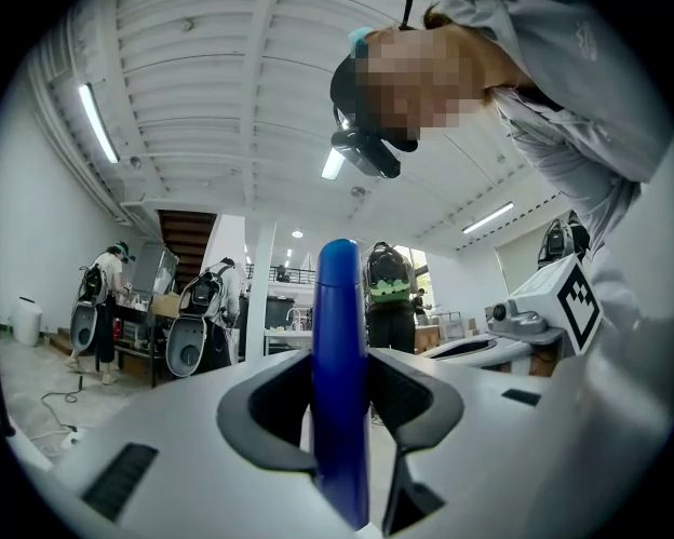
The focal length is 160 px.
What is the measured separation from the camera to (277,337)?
78.93 inches

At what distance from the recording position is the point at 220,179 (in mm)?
2012

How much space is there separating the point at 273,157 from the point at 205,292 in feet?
5.938

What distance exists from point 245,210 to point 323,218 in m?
1.358

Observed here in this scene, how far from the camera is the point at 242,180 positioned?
2104 mm

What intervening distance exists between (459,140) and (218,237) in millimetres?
3814

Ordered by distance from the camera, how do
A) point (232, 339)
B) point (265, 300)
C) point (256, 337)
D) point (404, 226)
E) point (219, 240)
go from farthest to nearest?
point (404, 226) > point (219, 240) > point (265, 300) > point (256, 337) > point (232, 339)

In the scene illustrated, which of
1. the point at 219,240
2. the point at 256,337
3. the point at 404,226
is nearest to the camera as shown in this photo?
the point at 256,337

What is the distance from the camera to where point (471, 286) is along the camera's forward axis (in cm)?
397.5

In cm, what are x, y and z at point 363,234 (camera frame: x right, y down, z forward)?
(53.6, -70.4, 325.3)

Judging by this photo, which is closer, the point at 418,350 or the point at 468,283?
the point at 418,350

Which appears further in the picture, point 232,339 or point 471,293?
point 471,293

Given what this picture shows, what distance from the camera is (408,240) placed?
3730 millimetres

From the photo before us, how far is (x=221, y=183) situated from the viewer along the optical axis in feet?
6.788

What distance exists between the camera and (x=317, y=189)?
242.5 centimetres

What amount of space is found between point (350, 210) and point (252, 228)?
3034 millimetres

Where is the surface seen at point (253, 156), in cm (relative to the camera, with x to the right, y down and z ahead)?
(-107.8, -146.8, 173.1)

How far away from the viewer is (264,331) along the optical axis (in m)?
1.945

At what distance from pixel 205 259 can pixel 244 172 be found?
1387 millimetres

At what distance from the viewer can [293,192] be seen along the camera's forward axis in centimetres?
245.2

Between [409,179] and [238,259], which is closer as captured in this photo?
[409,179]

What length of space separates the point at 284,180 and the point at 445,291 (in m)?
5.360

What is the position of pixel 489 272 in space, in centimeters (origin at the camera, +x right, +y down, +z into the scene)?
(421.9, 7.9, 354.6)
